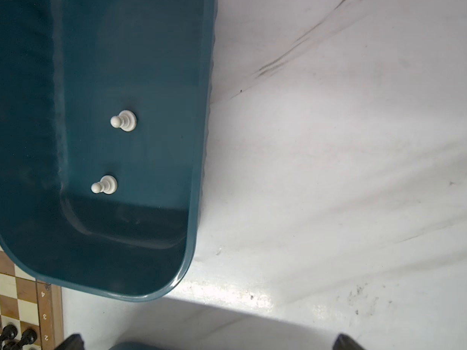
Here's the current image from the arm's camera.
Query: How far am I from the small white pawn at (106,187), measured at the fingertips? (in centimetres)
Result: 17.5 centimetres.
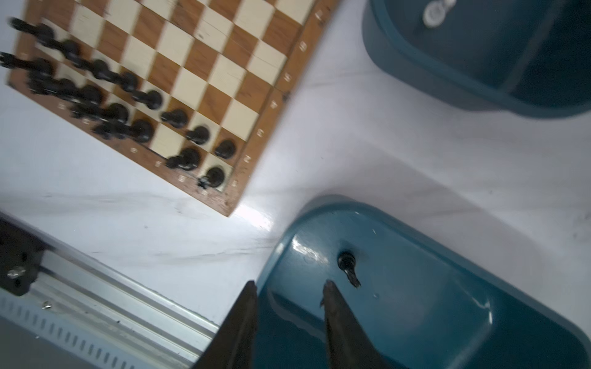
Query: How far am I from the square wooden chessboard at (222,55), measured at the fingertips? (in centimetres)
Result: 17.5 centimetres.
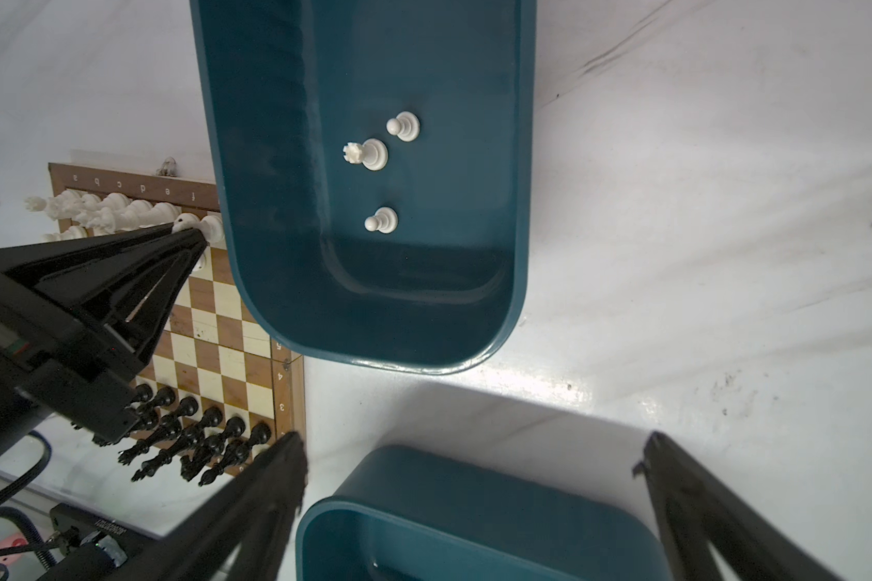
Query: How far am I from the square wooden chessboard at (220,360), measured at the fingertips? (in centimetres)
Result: 27.8 centimetres.
